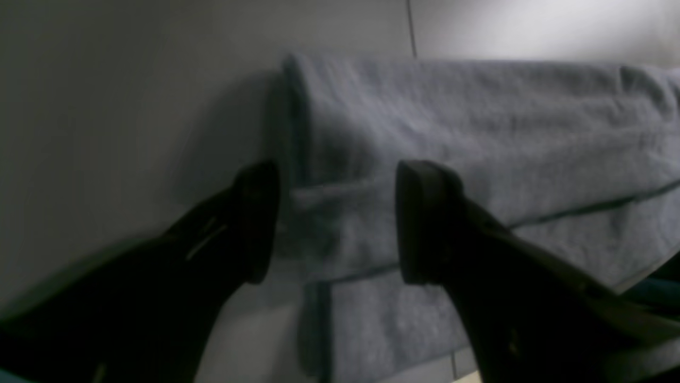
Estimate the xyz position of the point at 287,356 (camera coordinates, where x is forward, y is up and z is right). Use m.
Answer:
(0.146, -0.082, -0.029)

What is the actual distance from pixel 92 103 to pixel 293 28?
96mm

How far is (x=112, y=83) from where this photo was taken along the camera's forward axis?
0.397 feet

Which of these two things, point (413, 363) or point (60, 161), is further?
point (413, 363)

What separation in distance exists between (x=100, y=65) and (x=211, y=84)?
4.3 centimetres

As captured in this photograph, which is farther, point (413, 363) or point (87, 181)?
point (413, 363)

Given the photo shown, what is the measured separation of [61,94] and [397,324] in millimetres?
189

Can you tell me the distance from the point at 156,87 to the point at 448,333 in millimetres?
202

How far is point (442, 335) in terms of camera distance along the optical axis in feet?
0.568

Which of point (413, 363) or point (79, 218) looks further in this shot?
point (413, 363)

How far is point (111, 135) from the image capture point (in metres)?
0.121

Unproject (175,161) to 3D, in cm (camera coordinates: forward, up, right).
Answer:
(12.9, 1.5, -7.6)

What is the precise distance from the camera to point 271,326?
5.63 inches

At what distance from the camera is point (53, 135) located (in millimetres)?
114

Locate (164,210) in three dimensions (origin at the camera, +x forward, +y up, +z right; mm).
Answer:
(127, -7, -80)

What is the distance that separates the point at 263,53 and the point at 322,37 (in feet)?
0.107

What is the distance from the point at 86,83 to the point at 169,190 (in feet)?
0.176

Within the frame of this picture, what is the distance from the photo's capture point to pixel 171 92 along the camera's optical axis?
129 millimetres

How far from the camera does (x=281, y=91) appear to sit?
0.472 ft

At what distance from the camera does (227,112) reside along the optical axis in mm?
136

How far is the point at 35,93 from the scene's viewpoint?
0.111 meters
